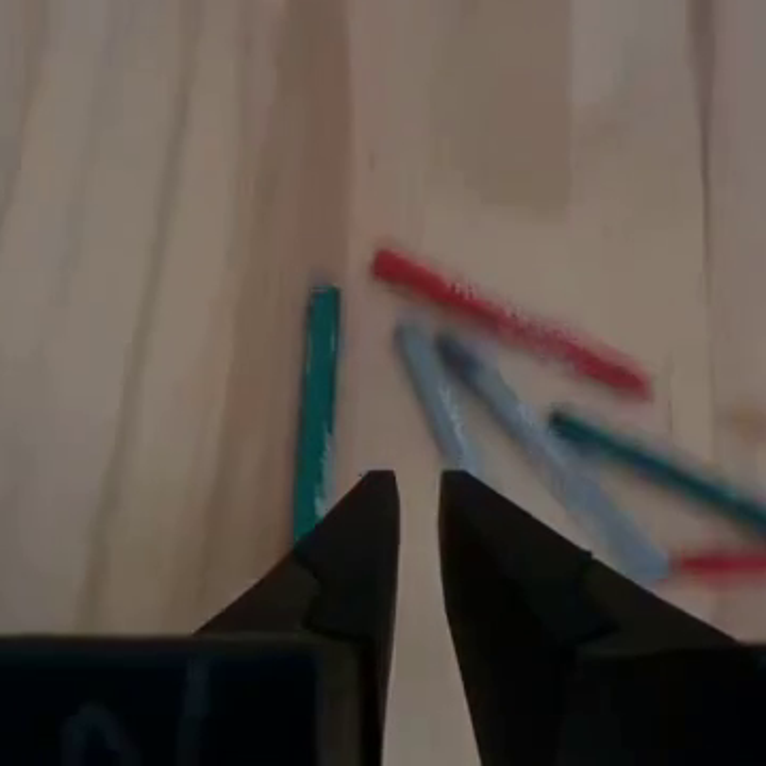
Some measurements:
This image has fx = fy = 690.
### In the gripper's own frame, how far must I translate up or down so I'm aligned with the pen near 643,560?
5.0cm down

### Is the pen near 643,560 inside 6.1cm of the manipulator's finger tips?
no

